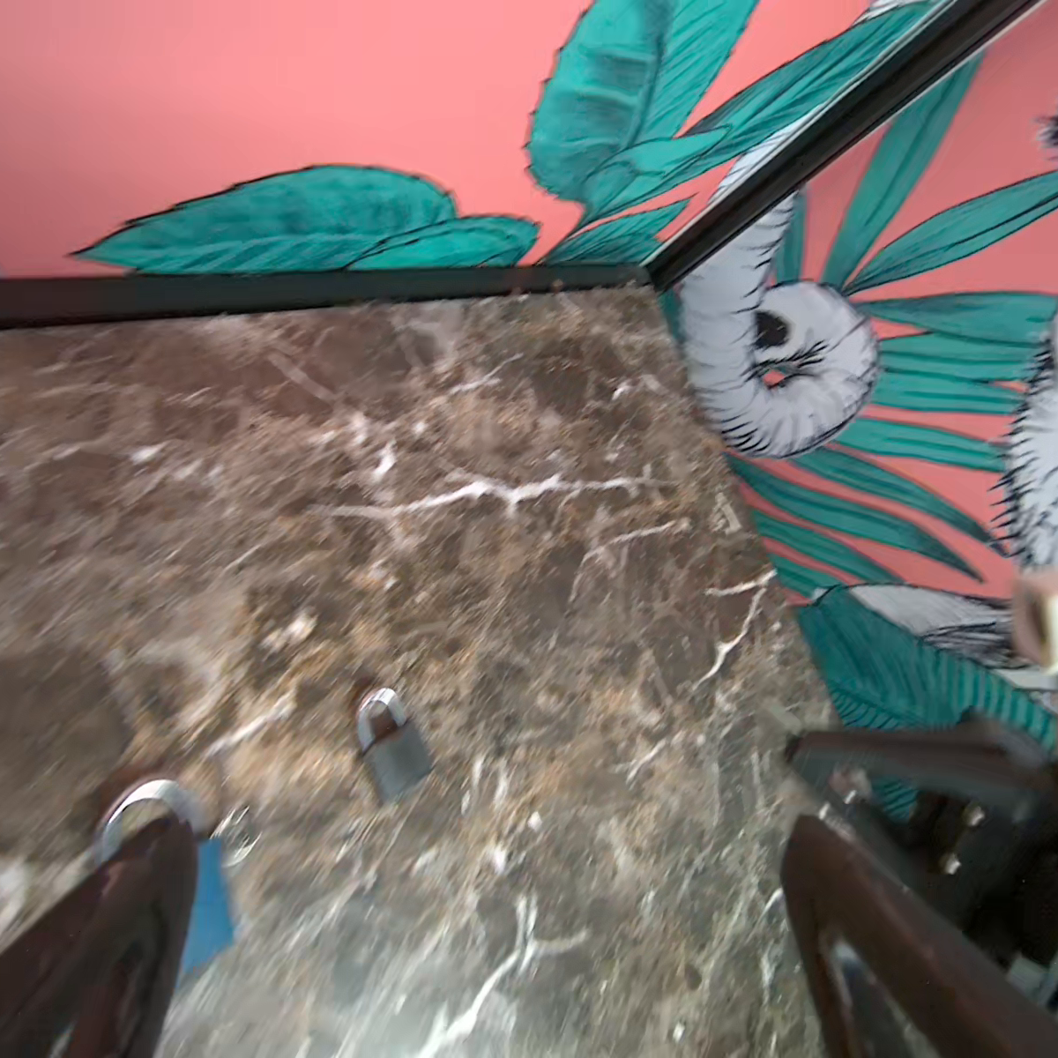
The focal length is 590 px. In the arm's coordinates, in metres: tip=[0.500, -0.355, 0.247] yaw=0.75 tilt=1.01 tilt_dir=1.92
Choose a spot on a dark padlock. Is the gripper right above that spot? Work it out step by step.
Dark padlock: pixel (394, 751)
Where the gripper would land: (212, 822)
Error right in the image ~ 0.085 m
Error up in the image ~ 0.030 m
Image right, in the arm's axes = (cos(yaw), sin(yaw)) = (cos(0.75), sin(0.75)) = (0.732, 0.682)
Image up, in the arm's axes = (-sin(yaw), cos(yaw)) = (-0.682, 0.732)
Move = error right * image right + error up * image up = 0.085 * (0.732, 0.682) + 0.030 * (-0.682, 0.732) = (0.042, 0.080) m
Goal = tip + move = (0.500, -0.355) + (0.042, 0.080) = (0.542, -0.275) m
Distance to move = sqrt(0.042**2 + 0.080**2) = 0.090 m
Lined up (within 0.02 m)? 0.090 >= 0.02, so no
